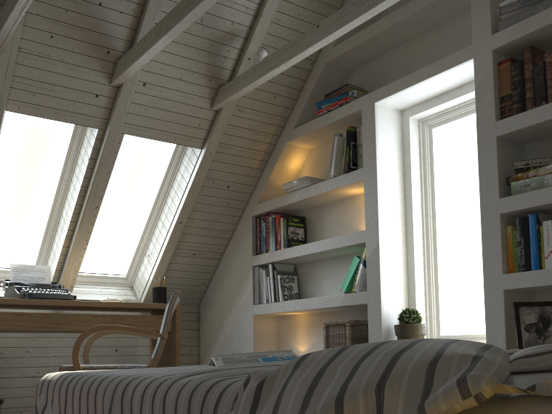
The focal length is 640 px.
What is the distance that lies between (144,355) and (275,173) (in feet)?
5.04

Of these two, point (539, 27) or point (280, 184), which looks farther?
point (280, 184)

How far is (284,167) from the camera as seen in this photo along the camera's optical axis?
4.13 meters

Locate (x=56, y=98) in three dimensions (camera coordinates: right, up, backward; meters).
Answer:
(-1.11, 0.54, -3.30)

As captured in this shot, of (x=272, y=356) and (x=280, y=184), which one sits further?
(x=280, y=184)

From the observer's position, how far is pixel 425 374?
2.18ft

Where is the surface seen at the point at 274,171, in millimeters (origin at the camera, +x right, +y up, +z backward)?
(-12, 217, -4115)

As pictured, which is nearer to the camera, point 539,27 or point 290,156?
point 539,27

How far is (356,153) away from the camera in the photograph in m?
3.55

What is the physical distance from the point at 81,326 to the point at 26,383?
2.05ft

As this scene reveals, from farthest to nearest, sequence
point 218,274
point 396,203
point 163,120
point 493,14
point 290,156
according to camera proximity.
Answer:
point 218,274 → point 290,156 → point 163,120 → point 396,203 → point 493,14

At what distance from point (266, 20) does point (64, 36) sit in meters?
1.04

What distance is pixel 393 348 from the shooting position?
81 cm

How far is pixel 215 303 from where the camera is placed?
4.47 meters

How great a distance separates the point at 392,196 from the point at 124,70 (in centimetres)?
149

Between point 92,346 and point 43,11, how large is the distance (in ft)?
6.85

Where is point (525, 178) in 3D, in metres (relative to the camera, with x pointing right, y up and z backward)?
(1.02, 0.11, -2.69)

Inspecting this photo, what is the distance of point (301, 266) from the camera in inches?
161

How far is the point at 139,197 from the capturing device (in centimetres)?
418

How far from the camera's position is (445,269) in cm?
336

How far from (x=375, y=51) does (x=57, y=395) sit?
2794 millimetres

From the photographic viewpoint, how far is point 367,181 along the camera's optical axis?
11.2 ft

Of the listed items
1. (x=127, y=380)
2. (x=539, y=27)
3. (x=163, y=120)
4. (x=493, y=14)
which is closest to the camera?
(x=127, y=380)
